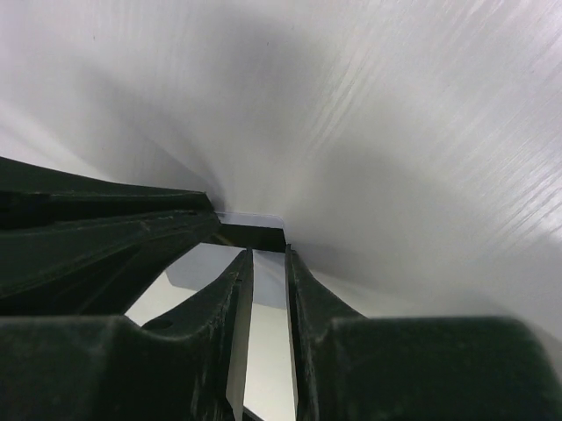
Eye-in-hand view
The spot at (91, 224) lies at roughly 0.113 m from the camera.
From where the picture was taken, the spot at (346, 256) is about 0.136 m away.
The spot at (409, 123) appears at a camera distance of 0.102 m.
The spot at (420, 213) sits 0.114 m from the camera.
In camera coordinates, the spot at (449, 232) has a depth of 0.113 m.
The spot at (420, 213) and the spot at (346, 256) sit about 0.035 m from each other.
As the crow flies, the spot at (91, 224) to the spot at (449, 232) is 0.118 m.
